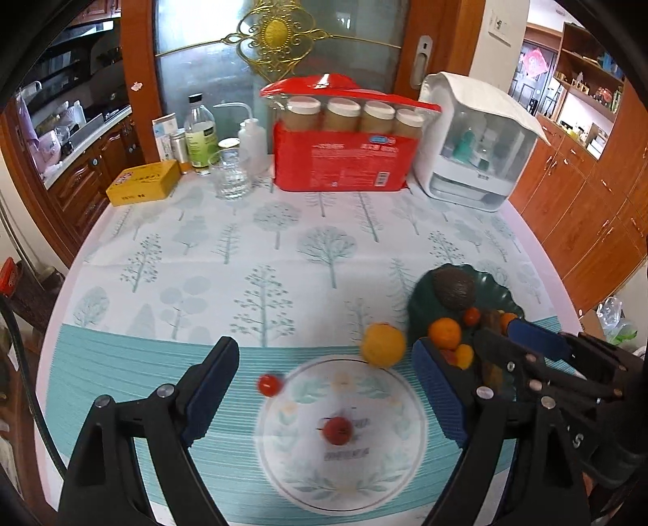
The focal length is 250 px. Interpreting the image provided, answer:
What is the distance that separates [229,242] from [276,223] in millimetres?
91

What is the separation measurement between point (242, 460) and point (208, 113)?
623 millimetres

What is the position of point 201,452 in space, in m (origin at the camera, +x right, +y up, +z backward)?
(-0.140, -0.206, -0.207)

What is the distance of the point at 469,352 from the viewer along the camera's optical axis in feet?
0.904

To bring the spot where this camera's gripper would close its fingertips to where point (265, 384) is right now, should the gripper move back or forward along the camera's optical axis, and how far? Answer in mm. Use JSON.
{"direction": "forward", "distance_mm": 118}

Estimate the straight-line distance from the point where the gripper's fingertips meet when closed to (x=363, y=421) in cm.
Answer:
18.9

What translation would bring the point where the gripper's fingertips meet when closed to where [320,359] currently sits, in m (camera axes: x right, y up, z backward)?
(-0.003, -0.070, -0.165)

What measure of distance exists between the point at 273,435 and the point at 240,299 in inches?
7.36

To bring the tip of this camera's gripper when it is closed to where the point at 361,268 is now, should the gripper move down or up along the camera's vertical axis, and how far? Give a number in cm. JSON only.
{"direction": "up", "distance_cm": 4.3}

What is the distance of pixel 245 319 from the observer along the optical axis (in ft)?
1.041

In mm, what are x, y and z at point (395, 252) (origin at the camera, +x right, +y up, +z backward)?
(125, 37, -413)

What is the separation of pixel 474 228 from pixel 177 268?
0.600 meters

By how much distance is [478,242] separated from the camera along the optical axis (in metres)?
0.454

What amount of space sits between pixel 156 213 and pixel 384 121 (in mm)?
483

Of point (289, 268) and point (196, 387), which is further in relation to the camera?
point (289, 268)

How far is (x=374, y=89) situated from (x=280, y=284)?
1.770ft

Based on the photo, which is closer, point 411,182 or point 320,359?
point 320,359

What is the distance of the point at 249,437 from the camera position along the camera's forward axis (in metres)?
0.228

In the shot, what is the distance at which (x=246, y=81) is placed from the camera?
1.478 ft

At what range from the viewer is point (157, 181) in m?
0.423

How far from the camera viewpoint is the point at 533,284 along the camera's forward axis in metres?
0.404

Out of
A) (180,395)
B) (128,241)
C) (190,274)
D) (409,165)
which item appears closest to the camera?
(180,395)

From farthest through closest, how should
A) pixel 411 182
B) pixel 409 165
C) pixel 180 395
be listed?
pixel 411 182 > pixel 409 165 > pixel 180 395

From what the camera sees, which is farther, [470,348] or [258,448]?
[470,348]

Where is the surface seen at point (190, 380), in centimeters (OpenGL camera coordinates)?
(-4.9, -3.9, -7.7)

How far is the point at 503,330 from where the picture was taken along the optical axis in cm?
30.6

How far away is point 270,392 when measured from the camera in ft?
0.818
